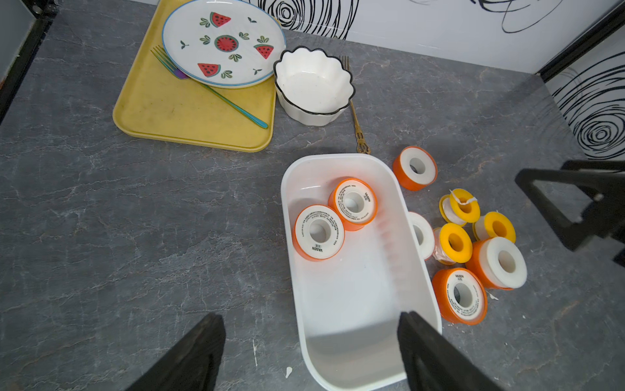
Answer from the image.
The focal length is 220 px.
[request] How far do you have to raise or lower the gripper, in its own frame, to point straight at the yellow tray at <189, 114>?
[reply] Up: 4.1 centimetres.
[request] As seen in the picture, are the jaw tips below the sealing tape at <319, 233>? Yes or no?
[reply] Yes.
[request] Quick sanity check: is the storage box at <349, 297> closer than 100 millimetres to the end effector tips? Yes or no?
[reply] No.
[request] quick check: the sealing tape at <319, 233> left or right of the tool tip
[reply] Right.
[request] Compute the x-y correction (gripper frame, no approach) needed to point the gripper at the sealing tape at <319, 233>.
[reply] Right: 1.3 centimetres / down: 9.1 centimetres.
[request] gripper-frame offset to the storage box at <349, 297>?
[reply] Right: 5.3 centimetres / down: 15.9 centimetres / forward: 14.5 centimetres.
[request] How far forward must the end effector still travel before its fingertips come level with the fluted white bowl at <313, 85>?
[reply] Approximately 39.3 centimetres.
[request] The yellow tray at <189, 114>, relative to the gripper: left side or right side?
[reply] Left.
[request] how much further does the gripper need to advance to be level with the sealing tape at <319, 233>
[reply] Approximately 18.7 centimetres.
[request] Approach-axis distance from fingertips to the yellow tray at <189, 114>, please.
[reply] Approximately 29.8 centimetres.
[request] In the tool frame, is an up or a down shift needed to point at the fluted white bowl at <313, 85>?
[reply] Up.
